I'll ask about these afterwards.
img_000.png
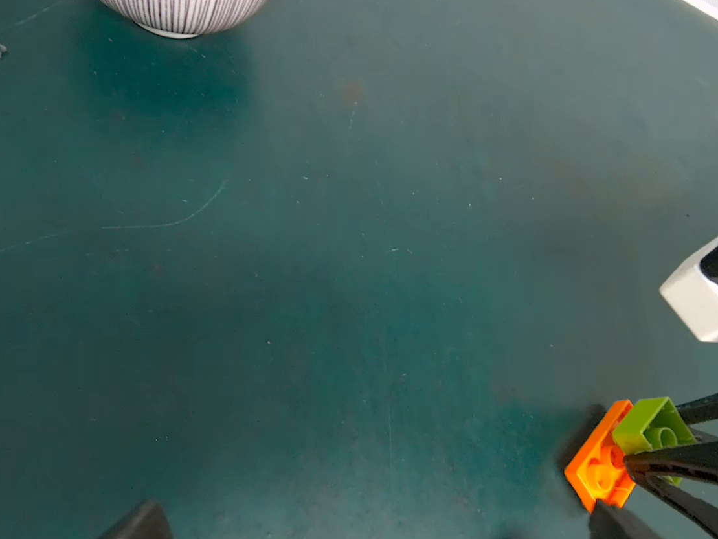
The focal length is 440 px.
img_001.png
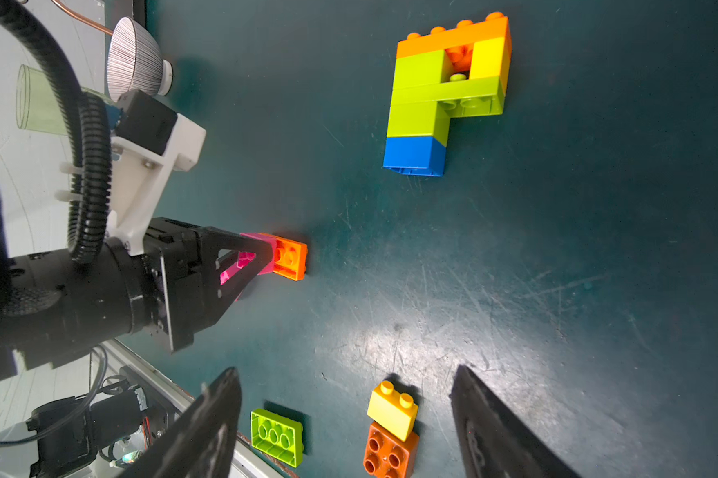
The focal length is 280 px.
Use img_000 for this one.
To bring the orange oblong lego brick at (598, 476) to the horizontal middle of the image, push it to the left.
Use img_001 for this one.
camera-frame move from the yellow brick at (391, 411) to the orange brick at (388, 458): 0.3 cm to the left, 2.7 cm down and 0.7 cm back
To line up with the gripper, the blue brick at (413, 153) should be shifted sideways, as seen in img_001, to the left.
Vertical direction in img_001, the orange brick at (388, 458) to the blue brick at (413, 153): up.
